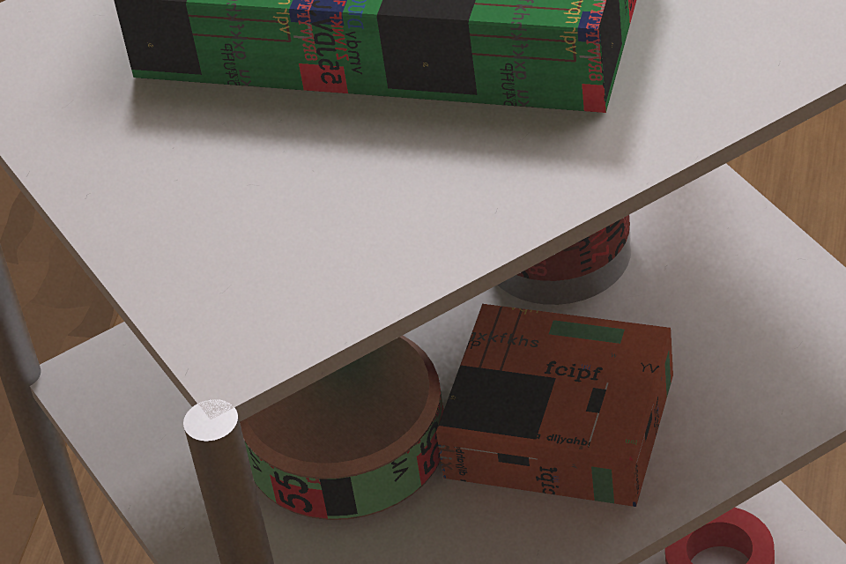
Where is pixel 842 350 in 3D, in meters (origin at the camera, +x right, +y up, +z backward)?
(0.178, -0.029, -1.041)

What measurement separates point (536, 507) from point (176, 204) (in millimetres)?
221

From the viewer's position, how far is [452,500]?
100.6 centimetres

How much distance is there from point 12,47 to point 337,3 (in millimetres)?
143

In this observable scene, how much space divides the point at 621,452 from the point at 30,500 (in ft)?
4.26

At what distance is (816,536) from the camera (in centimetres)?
121.2

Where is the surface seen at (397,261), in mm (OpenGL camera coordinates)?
(-9, 7, -836)

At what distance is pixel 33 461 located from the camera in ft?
3.66

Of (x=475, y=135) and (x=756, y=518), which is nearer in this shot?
(x=475, y=135)

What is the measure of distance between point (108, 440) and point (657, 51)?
1.010 ft

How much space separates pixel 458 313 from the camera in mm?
1081

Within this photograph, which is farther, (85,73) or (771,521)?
(771,521)

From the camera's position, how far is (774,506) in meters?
1.23

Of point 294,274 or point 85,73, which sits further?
point 85,73

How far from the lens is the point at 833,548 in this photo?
3.954 feet

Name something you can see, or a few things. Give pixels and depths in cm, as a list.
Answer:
- box [557,404]: 99.5 cm

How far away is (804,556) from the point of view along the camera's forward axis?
1.20 meters

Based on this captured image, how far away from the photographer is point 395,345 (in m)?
1.02
